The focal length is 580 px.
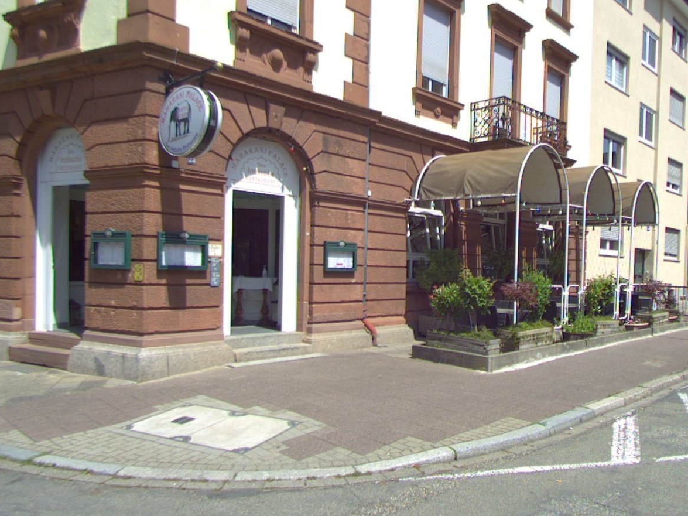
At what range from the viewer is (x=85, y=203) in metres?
8.37

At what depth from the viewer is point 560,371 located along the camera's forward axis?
8.20 metres

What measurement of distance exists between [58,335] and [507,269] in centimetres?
947

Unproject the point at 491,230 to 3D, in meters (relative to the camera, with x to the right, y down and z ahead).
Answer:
(3.75, -0.67, 14.55)

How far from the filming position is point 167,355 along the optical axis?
7930 mm

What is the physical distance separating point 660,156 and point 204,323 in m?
20.0

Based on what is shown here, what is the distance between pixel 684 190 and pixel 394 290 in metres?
18.7

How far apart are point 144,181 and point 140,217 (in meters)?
0.45

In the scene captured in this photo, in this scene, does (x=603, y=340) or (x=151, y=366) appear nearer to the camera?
(x=151, y=366)

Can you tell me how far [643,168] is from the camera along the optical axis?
68.9 feet

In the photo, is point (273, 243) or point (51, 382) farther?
point (273, 243)

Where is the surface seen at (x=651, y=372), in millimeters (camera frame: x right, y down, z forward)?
(4549, 1631, 8237)

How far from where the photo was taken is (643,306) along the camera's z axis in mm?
15765

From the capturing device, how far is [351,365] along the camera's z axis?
8495mm

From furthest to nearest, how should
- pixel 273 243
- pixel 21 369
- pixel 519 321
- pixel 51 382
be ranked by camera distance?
1. pixel 273 243
2. pixel 519 321
3. pixel 21 369
4. pixel 51 382

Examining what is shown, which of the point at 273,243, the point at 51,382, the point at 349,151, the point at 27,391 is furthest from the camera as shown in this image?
the point at 273,243

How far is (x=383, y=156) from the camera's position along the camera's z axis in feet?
36.5

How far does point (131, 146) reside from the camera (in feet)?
26.1

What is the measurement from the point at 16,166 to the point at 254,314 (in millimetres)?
4451

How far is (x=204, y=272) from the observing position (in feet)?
27.5

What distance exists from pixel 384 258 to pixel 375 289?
637 mm

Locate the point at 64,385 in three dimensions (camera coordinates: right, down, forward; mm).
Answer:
(-3449, 1532, 7452)

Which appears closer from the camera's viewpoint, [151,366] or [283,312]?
[151,366]
